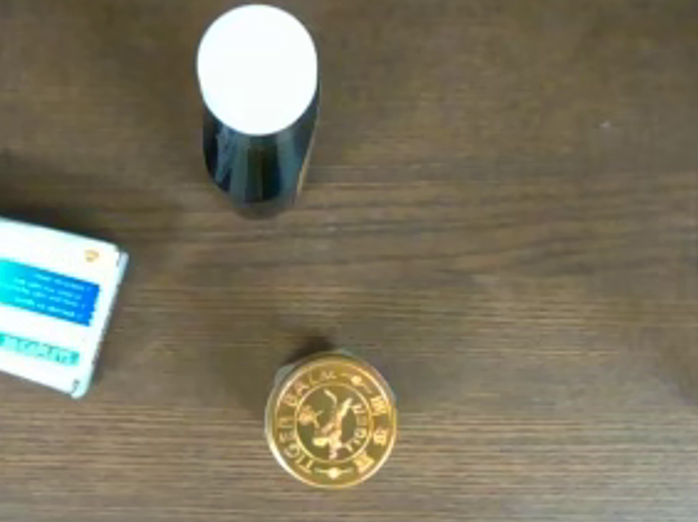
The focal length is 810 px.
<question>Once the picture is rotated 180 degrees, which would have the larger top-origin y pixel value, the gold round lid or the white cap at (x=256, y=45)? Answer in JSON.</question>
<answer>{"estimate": "the white cap"}</answer>
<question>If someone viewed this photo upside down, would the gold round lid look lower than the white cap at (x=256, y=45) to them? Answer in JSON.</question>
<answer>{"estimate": "no"}</answer>
